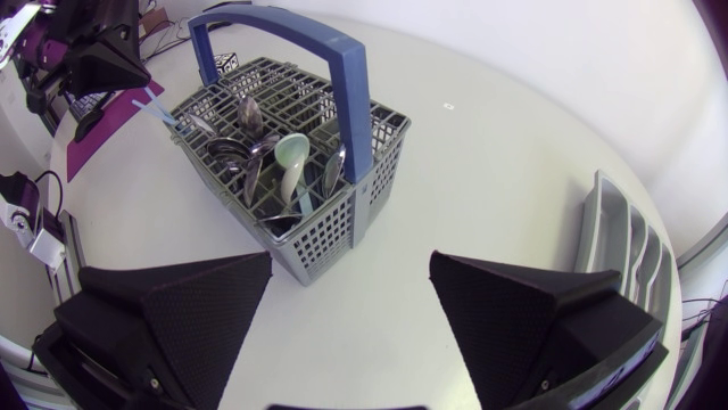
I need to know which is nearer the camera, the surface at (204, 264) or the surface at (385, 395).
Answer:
the surface at (204, 264)
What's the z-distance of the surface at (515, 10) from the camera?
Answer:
approximately 15.6 inches
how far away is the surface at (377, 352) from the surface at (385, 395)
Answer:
approximately 1.8 inches
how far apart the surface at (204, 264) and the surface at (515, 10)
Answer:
approximately 27.2 inches
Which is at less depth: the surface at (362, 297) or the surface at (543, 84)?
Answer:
the surface at (362, 297)
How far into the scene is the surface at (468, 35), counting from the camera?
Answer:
approximately 20.7 inches
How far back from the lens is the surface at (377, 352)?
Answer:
approximately 8.2 inches
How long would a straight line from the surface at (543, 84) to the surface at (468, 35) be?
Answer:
approximately 9.0 inches
